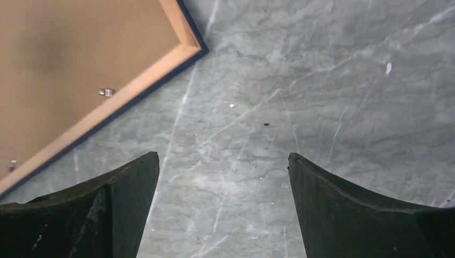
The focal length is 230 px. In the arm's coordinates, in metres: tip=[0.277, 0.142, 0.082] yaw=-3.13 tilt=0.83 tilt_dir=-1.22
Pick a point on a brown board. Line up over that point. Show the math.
Brown board: at (82, 47)
Where the gripper would land: (252, 141)
Offset right in the image ≈ -0.190 m
Offset up in the image ≈ 0.098 m
Image right, in the arm's axes = (cos(yaw), sin(yaw)) = (cos(-3.13), sin(-3.13)) = (-1.000, -0.012)
Image up, in the arm's axes = (-sin(yaw), cos(yaw)) = (0.012, -1.000)
Move = offset right × image right + offset up × image up = -0.190 × (-1.000, -0.012) + 0.098 × (0.012, -1.000) = (0.191, -0.096) m
Target = tip + move = (0.277, 0.142) + (0.191, -0.096) = (0.468, 0.046) m
Length of the move = √(0.191² + (-0.096)²) = 0.214 m
Already lined up (within 0.02 m)? 0.214 ≥ 0.02, so no
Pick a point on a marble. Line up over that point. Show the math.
Marble: at (332, 69)
Where the gripper would land: (252, 141)
Offset right in the image ≈ 0.067 m
Offset up in the image ≈ 0.061 m
Image right, in the arm's axes = (cos(yaw), sin(yaw)) = (cos(-3.13), sin(-3.13)) = (-1.000, -0.012)
Image up, in the arm's axes = (-sin(yaw), cos(yaw)) = (0.012, -1.000)
Move = offset right × image right + offset up × image up = 0.067 × (-1.000, -0.012) + 0.061 × (0.012, -1.000) = (-0.066, -0.062) m
Target = tip + move = (0.277, 0.142) + (-0.066, -0.062) = (0.211, 0.080) m
Length of the move = √((-0.066)² + (-0.062)²) = 0.091 m
Already lined up (within 0.02 m)? 0.091 ≥ 0.02, so no
